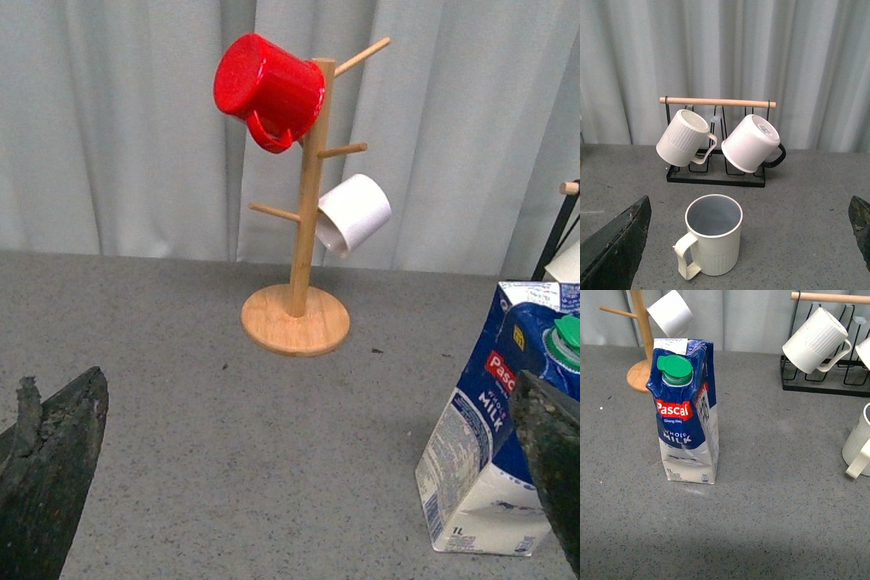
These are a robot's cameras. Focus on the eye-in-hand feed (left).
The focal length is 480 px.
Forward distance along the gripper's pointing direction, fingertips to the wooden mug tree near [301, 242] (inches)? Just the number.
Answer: 15.4
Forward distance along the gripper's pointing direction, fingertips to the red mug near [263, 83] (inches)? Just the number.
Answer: 12.7
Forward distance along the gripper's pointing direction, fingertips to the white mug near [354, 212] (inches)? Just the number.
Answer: 15.4
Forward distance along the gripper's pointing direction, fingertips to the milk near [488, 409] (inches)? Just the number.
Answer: 6.2
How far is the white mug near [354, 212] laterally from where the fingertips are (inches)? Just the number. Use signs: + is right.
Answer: 3.4
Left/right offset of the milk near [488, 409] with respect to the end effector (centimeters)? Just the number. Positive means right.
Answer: 14.1
